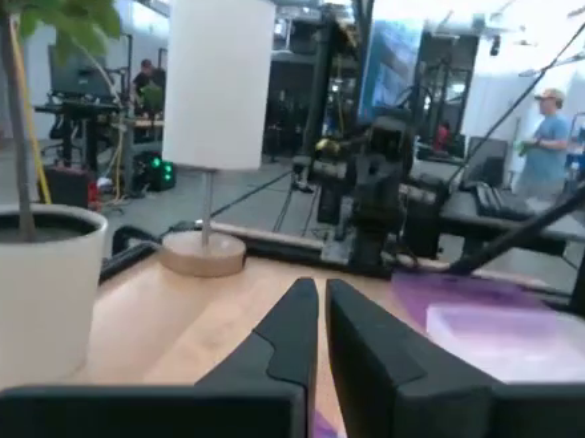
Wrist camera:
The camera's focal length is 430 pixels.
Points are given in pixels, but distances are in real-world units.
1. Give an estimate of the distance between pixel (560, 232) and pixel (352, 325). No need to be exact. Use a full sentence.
Pixel (560, 232) and pixel (352, 325) are 1163 millimetres apart.
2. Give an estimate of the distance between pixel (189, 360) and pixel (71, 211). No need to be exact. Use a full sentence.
Pixel (189, 360) and pixel (71, 211) are 198 millimetres apart.
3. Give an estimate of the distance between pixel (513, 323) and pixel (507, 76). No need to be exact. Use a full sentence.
Pixel (513, 323) and pixel (507, 76) are 4223 millimetres apart.
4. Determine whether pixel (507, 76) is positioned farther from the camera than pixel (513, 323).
yes
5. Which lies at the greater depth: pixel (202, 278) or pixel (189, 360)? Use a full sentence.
Checking pixel (202, 278) against pixel (189, 360), the farther from the camera turns out to be pixel (202, 278).
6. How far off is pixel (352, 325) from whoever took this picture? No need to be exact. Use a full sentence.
Pixel (352, 325) has a depth from the camera of 79 millimetres.
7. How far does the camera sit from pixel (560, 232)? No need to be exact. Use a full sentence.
The range from the camera to pixel (560, 232) is 1052 millimetres.
